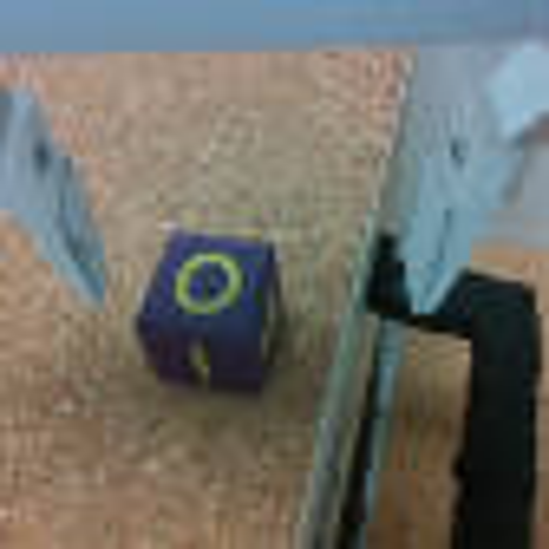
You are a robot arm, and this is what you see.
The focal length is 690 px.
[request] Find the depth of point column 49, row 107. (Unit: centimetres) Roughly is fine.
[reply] 31 centimetres.
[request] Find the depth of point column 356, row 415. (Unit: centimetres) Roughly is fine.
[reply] 41 centimetres.
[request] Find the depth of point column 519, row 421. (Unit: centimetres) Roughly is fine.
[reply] 27 centimetres.
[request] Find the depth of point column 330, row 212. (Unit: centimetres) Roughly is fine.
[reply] 26 centimetres.
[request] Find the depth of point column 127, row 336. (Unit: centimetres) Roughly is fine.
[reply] 23 centimetres.
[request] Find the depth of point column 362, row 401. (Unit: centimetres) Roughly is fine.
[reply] 46 centimetres.
